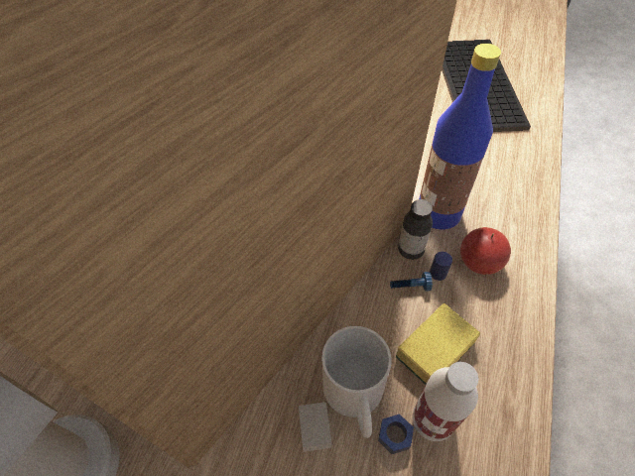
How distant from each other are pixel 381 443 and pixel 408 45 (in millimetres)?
458

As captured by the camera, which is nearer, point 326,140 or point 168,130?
point 168,130

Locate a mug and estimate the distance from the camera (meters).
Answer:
[355, 370], 0.623 meters

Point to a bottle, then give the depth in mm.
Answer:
(416,230), 670 mm

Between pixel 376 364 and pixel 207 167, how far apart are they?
404mm

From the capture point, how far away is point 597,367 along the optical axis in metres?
1.515

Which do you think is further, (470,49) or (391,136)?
(470,49)

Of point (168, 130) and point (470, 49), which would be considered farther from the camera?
point (470, 49)

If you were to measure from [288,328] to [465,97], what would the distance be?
1.210 ft

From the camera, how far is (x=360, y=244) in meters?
0.625

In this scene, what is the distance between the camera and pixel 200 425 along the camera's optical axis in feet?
1.675

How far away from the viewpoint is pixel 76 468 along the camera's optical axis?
20.21 inches

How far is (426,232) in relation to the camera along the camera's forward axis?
67.4 cm

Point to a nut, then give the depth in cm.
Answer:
[403,426], 56.9 cm

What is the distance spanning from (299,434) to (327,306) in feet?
0.565

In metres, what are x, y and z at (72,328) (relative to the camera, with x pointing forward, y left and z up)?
(0.275, 0.146, -0.054)

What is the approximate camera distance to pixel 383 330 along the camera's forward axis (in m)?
0.660

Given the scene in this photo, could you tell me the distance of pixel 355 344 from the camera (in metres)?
0.593

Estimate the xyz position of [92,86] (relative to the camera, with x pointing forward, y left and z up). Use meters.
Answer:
(0.206, 0.101, 0.068)

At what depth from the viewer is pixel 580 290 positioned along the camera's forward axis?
1683 millimetres
